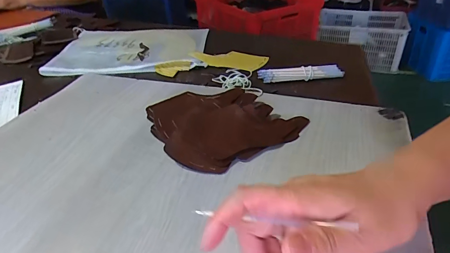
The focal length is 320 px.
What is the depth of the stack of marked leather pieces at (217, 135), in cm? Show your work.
Edges: (151, 133), (309, 121)
Real span ≈ 21.6 cm
Span in the image = √((309 − 151)² + (133 − 121)²) = 158 px
Depth = focal length × real span ÷ span in the image = 320 × 21.6 ÷ 158 = 43.7 cm
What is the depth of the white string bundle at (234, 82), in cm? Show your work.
Edges: (211, 80), (261, 90)
Real span ≈ 9.0 cm
Span in the image = √((261 − 211)² + (90 − 80)²) = 51 px
Depth = focal length × real span ÷ span in the image = 320 × 9.0 ÷ 51 = 56.5 cm
